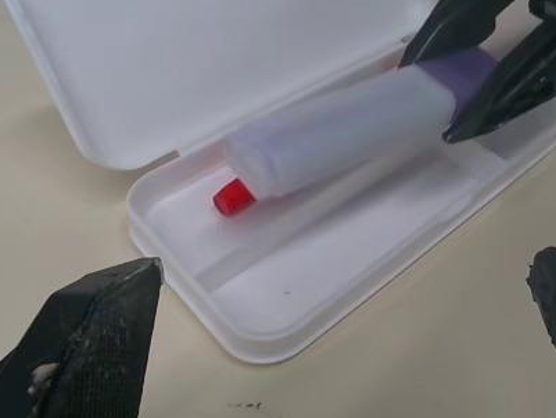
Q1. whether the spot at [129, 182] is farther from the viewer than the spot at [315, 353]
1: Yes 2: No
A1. 1: Yes

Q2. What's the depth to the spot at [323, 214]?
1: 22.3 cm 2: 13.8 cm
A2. 1: 22.3 cm

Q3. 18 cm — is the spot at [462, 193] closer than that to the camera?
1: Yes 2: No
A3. 2: No

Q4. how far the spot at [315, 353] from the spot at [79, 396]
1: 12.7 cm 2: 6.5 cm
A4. 1: 12.7 cm

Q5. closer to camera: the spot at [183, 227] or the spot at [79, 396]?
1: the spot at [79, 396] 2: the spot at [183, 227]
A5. 1: the spot at [79, 396]

